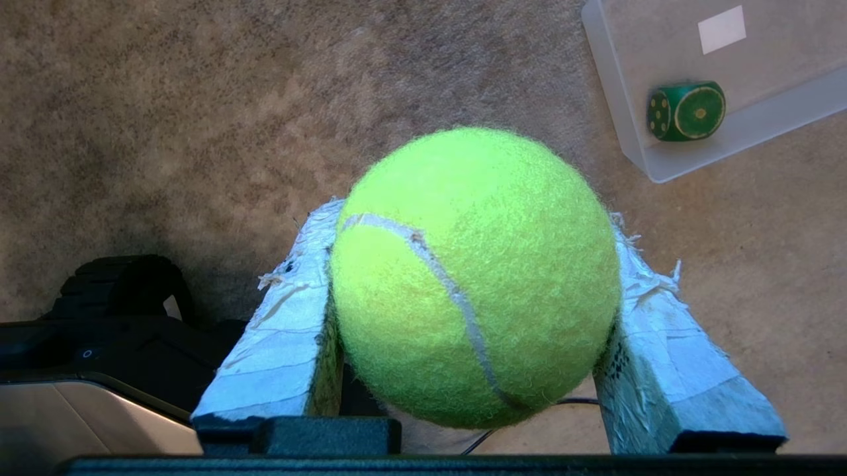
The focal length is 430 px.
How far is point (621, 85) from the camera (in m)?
0.35
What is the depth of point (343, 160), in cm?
45.2
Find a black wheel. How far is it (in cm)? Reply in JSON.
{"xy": [122, 285], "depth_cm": 40.4}
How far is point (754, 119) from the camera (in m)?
0.40
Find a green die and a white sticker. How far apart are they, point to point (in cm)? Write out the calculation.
Green die: pixel (686, 108), depth ≈ 38.1 cm
White sticker: pixel (722, 30), depth ≈ 40.4 cm
Offset across the image ≈ 9.5 cm
Depth offset = 40.4 − 38.1 = 2.3 cm
Distance = √(offset across the image² + depth offset²) = √(9.5² + 2.3²) = 9.8 cm
